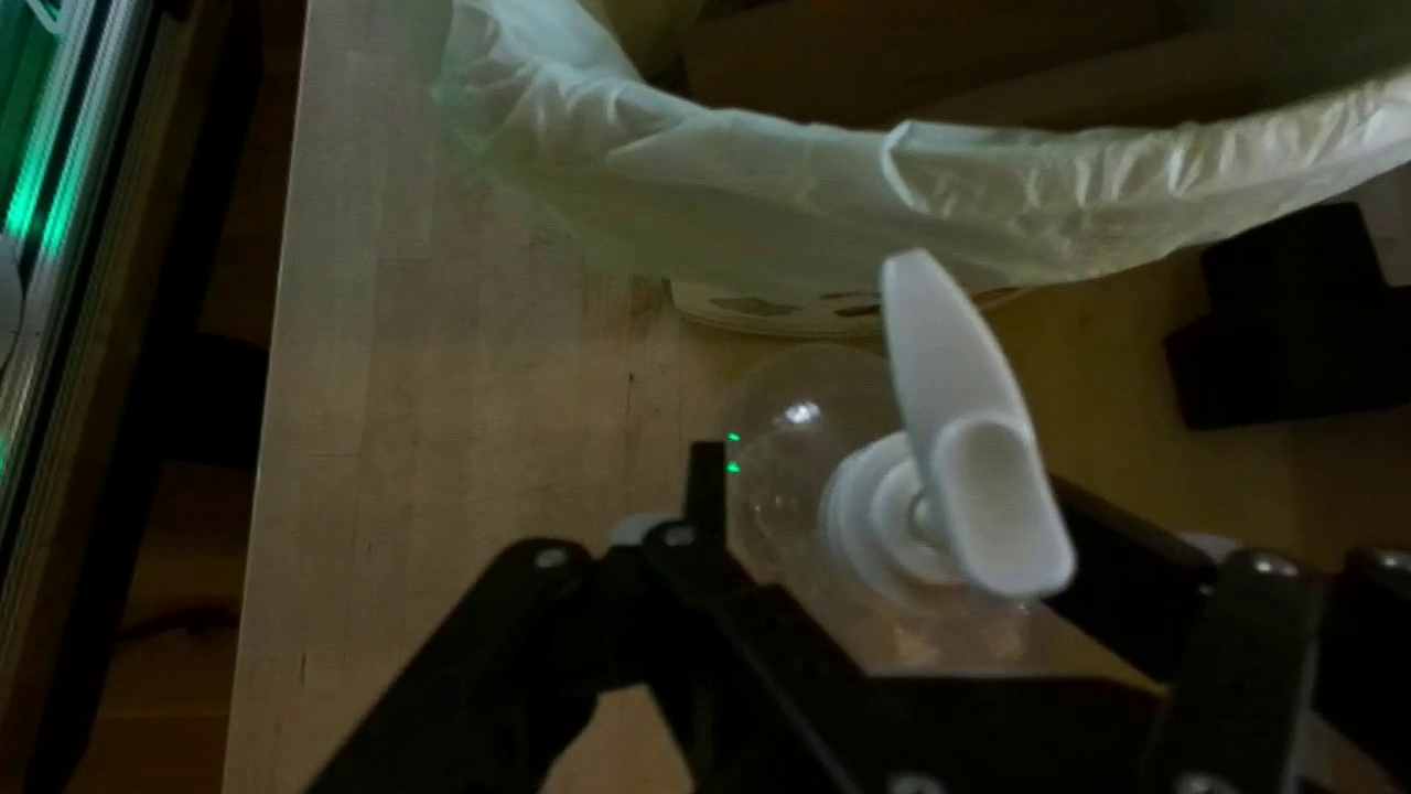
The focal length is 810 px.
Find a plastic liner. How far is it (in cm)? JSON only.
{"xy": [772, 189], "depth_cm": 16.3}
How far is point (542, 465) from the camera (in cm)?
35.8
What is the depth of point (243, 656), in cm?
34.0
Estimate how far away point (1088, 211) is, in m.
0.167
